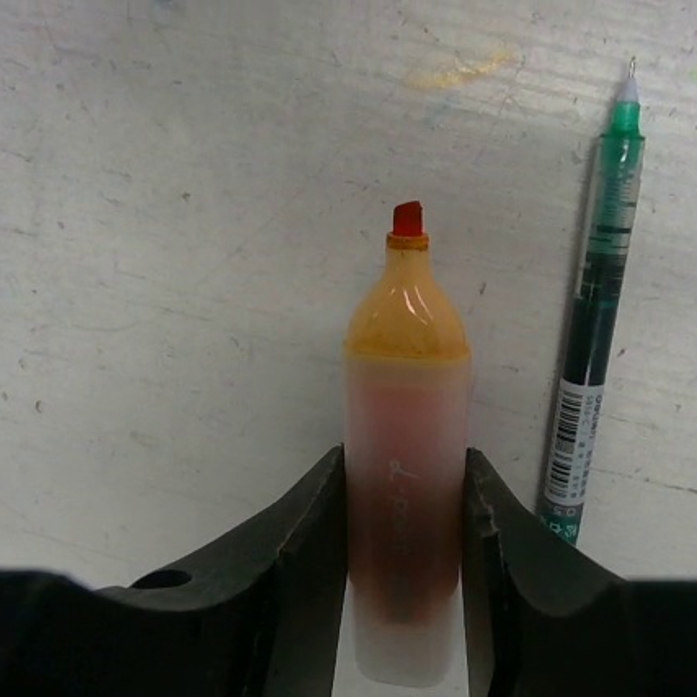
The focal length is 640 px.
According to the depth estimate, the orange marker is 12.3cm from the camera.
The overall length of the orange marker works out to 10.7cm.
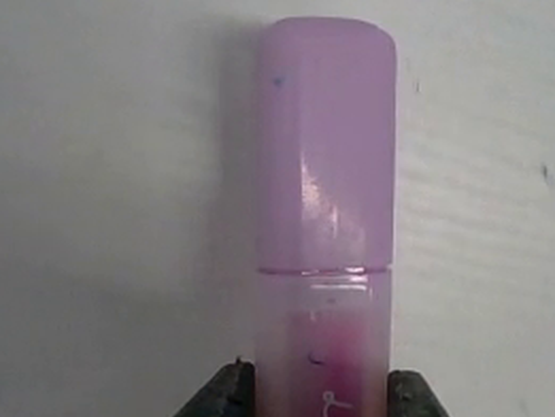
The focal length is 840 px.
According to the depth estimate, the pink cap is 13.2cm from the camera.
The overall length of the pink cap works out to 4.0cm.
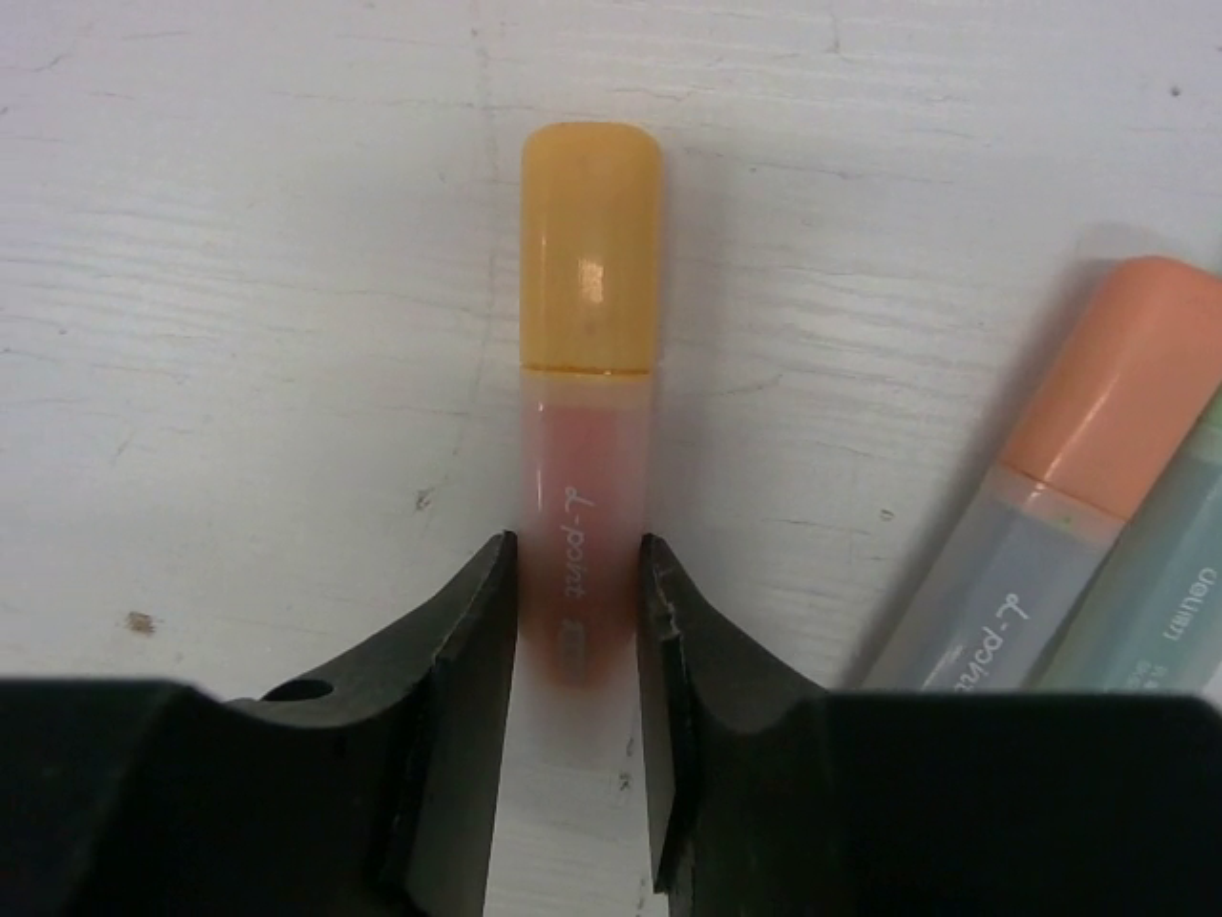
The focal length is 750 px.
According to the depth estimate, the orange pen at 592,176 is 11.9cm from the camera.
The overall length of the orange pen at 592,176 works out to 9.9cm.
